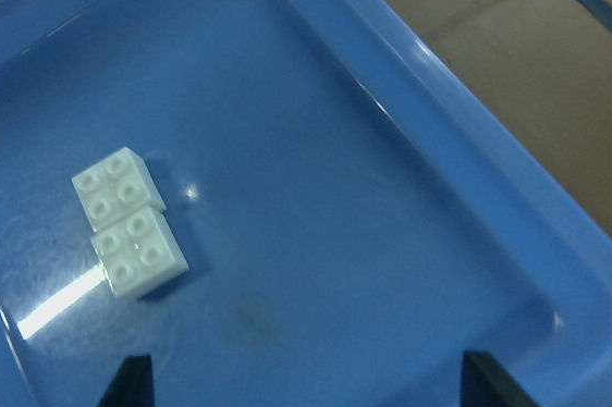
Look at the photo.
1. How far left or right of the fingertips is the block at (115,187)? In cm, please. Positive means right.
-8.5
2. In the tool frame, what's the up-or-down component of the offset to the block at (115,187) from the tool axis? In cm, please. Count down as positive.
-4.9
3. What's the approach distance from the fingertips to the block at (115,187)? In cm, please.
8.6
